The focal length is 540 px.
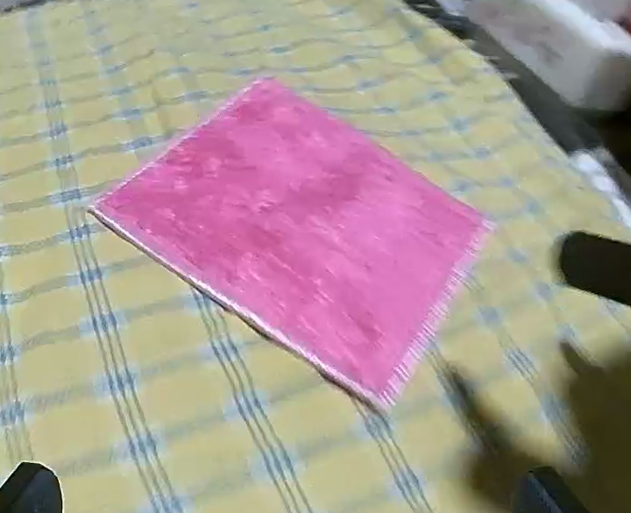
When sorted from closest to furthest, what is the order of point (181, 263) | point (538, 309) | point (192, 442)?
point (192, 442)
point (181, 263)
point (538, 309)

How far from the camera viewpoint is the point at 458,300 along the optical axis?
0.276m

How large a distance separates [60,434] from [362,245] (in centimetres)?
17.0

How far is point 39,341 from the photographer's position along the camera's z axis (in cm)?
20.4

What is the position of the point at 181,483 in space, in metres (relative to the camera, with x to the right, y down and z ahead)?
(-0.049, 0.084, 0.184)

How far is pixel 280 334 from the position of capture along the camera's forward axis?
0.233 m

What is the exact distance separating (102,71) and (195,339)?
0.219 metres

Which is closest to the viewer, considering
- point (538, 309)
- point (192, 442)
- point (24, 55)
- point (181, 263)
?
point (192, 442)

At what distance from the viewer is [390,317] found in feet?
0.833

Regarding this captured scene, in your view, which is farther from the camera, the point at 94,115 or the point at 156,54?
the point at 156,54

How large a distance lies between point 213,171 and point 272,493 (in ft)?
0.556

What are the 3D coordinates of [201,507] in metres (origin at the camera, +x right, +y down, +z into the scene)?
(-0.042, 0.091, 0.180)

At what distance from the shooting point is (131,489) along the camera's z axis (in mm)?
177

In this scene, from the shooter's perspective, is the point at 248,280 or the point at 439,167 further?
the point at 439,167

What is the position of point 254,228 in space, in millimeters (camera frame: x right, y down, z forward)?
(-30, -14, 266)

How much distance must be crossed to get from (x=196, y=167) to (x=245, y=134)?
4.0 cm

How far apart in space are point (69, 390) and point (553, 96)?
45.2 centimetres

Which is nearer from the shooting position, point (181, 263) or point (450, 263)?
point (181, 263)

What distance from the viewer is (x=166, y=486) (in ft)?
0.595

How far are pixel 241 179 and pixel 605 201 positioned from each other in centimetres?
27.7

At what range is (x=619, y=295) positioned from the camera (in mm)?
144

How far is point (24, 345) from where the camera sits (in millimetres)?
201

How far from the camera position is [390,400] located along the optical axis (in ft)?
0.746
